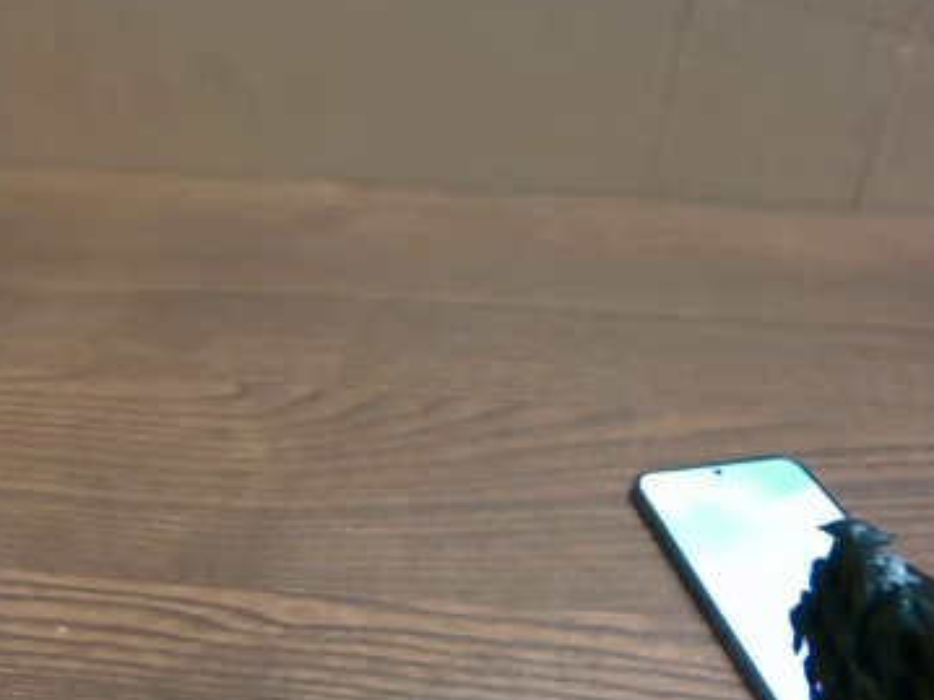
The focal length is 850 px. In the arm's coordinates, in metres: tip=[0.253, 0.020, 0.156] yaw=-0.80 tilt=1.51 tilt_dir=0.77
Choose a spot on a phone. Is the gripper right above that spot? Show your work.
Phone: pixel (737, 513)
Going straight down, the gripper lands: below the picture
Offset right in the picture ≈ 0.156 m
Offset up in the picture ≈ 0.175 m
Picture right, in the arm's axes = (cos(yaw), sin(yaw)) = (cos(-0.80), sin(-0.80)) = (0.697, -0.717)
Picture up, in the arm's axes = (-sin(yaw), cos(yaw)) = (0.717, 0.697)
Move = offset right × picture right + offset up × picture up = 0.156 × (0.697, -0.717) + 0.175 × (0.717, 0.697) = (0.234, 0.010) m
New position = tip + move = (0.253, 0.020) + (0.234, 0.010) = (0.487, 0.030) m
Distance to move = √(0.234² + 0.010²) = 0.234 m
Lined up (within 0.02 m)? 0.234 ≥ 0.02, so no
